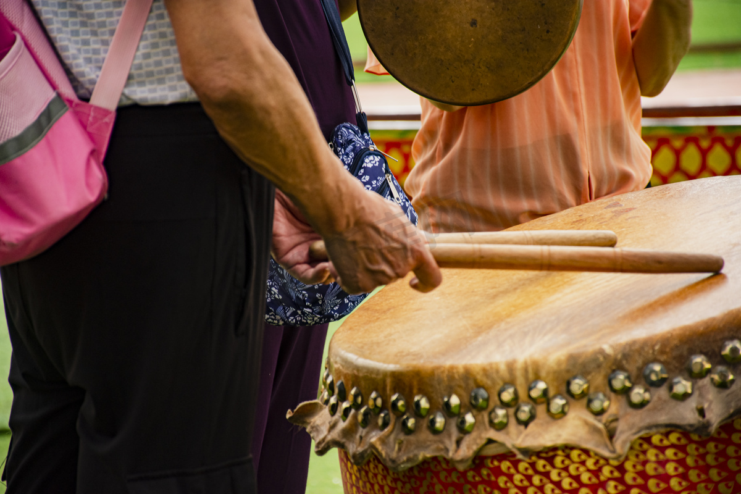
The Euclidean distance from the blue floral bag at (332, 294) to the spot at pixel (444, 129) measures 38 centimetres.
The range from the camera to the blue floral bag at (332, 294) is 106 centimetres.
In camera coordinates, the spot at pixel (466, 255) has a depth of 86 centimetres.
